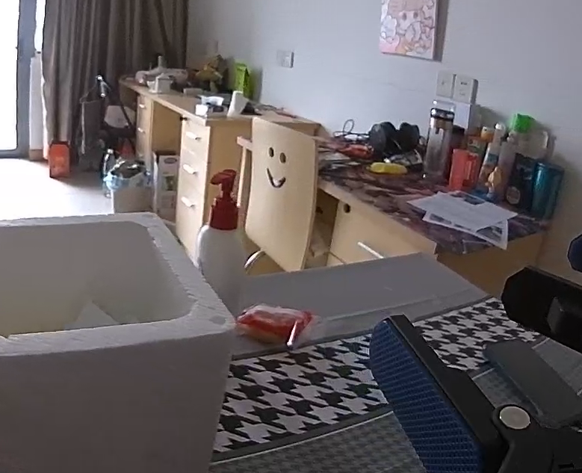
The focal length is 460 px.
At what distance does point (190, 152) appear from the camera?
2031mm

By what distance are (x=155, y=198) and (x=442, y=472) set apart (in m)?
2.609

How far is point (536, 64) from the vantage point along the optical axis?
3.786 ft

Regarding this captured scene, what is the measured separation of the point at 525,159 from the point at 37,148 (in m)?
3.442

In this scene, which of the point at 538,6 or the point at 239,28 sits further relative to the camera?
the point at 239,28

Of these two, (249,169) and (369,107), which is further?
(369,107)

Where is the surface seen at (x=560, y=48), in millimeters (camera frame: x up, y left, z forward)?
(485, -805, 1072)

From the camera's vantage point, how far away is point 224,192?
1.320 feet

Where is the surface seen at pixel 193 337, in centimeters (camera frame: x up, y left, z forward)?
(-5.3, 4.9, 23.3)

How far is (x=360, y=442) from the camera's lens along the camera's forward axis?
1.249ft

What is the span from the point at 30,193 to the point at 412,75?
7.796 ft

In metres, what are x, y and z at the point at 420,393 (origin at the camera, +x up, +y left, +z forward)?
(-0.035, -0.030, 0.096)

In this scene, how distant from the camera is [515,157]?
47.69 inches

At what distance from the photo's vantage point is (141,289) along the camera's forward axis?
1.197 ft

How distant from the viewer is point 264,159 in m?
1.386

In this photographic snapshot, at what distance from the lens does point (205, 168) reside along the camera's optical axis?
190.4 cm

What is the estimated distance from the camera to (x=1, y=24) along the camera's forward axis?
2774mm

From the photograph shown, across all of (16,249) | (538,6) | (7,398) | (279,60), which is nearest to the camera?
(7,398)

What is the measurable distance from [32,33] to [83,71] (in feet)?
1.806

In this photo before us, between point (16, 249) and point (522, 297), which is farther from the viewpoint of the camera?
point (16, 249)

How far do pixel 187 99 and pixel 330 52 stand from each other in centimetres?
83.0

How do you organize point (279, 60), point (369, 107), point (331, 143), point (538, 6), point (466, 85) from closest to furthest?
point (538, 6), point (466, 85), point (331, 143), point (369, 107), point (279, 60)

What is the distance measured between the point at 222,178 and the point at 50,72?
335.1 centimetres
